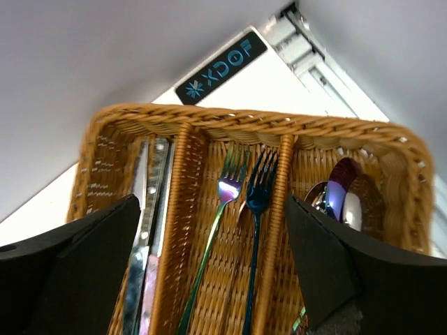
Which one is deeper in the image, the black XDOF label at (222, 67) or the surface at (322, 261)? the black XDOF label at (222, 67)
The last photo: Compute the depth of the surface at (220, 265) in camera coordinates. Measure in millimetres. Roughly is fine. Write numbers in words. two hundred seventy-one millimetres
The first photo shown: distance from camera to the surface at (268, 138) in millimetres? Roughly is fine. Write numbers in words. two hundred forty-four millimetres
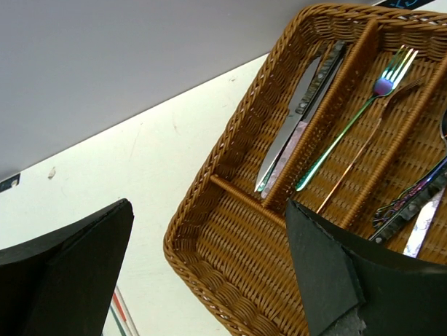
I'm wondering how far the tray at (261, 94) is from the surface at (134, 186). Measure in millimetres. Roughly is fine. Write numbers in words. two hundred ninety-three millimetres
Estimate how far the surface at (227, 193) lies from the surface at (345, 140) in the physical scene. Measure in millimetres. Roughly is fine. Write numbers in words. one hundred seventy-five millimetres
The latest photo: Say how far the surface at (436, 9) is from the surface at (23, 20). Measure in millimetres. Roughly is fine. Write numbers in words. five hundred thirty-three millimetres
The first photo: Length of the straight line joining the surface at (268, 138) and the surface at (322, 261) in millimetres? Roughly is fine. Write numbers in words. one hundred fifty-nine millimetres
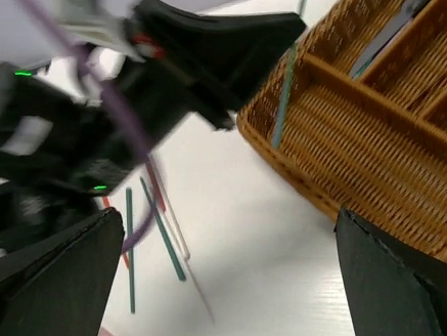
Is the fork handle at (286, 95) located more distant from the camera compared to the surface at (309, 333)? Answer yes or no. yes
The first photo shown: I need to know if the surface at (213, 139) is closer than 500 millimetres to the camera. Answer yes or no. yes
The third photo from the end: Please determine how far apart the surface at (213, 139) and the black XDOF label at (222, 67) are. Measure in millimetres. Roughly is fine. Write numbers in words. eighty-eight millimetres
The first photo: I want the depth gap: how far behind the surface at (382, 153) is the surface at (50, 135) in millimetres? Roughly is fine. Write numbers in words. fifty-seven millimetres
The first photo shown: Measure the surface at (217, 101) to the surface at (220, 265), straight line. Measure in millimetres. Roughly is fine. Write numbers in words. one hundred seventy-two millimetres
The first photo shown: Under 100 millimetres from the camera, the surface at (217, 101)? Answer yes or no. no
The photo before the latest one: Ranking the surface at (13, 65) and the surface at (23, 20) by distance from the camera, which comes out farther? the surface at (13, 65)
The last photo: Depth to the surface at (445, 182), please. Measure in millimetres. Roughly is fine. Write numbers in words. three hundred ninety-nine millimetres
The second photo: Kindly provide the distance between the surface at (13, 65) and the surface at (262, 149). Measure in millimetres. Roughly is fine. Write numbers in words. four hundred ten millimetres
